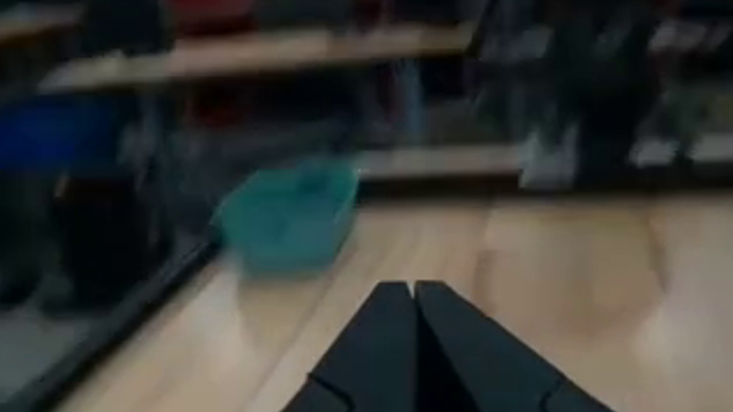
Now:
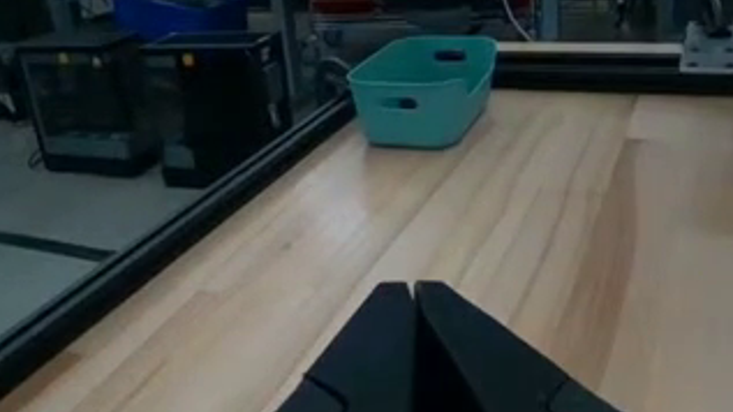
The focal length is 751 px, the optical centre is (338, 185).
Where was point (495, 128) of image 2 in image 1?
[362, 249]
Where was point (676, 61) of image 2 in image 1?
[517, 178]
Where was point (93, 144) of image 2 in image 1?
out of view
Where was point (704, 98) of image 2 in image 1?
[547, 204]
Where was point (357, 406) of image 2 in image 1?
on the gripper
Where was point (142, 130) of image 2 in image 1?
[12, 263]
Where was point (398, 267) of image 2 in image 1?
[278, 399]
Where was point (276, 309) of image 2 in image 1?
out of view
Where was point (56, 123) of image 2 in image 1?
out of view
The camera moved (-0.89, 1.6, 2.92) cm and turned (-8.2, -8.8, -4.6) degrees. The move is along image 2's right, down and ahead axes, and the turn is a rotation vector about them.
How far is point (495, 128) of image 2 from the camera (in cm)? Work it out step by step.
Same point in image 1: (362, 249)
Lens distortion: small
Corrected for the turn = (362, 249) rotated by (8.2, 8.8, 4.6) degrees = (478, 148)
Parallax in y = 148 - 128 = 20 px
Pixels from centre = 148 - 185 = -37 px
Depth = (focal length * move down - pixels from centre * move ahead) / parallax = (751 * 1.6 - (-37) * 2.92) / 20 = (1201.6 - (-108.04)) / 20 = 1309.64 / 20 = 65.5 cm
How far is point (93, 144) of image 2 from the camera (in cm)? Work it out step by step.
Same point in image 1: out of view, so can't triangulate
Depth ~ 301.5 cm
